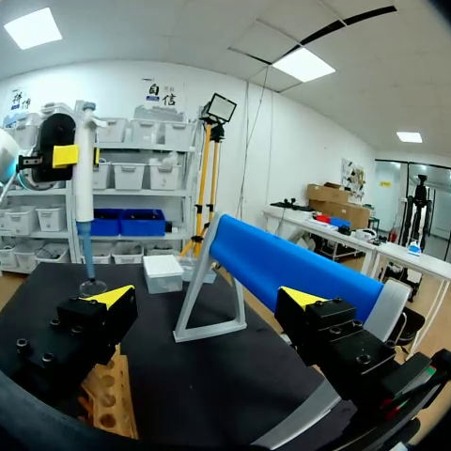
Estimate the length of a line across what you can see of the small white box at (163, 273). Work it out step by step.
Physical size ≈ 10.9 cm
Edge pixels: (144, 275), (183, 272)
Apparent size = √((183 - 144)² + (275 - 272)²) = 39 px
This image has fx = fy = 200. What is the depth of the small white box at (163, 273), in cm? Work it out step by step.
Distance from the camera = focal length · physical size / apparent size = 200 · 10.9 / 39 = 55.9 cm
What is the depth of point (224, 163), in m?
2.472
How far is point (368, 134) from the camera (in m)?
3.113
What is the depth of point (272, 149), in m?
2.688
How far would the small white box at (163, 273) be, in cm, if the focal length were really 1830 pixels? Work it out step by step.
Distance from the camera = focal length · physical size / apparent size = 1830 · 10.9 / 39 = 511.5 cm
